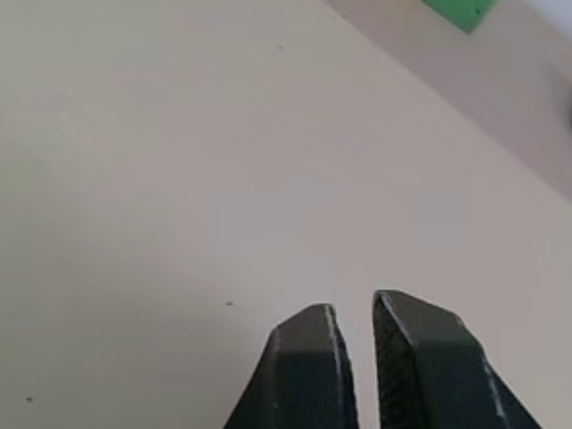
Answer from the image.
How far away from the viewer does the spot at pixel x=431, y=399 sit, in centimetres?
Around 6.8 centimetres.
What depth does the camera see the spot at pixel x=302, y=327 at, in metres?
The depth is 0.084 metres.
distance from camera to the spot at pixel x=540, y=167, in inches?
About 15.2 inches.
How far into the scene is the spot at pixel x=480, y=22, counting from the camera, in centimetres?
Depth: 48.6 centimetres.
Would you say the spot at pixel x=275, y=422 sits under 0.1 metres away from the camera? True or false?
true
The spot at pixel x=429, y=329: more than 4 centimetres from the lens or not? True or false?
true
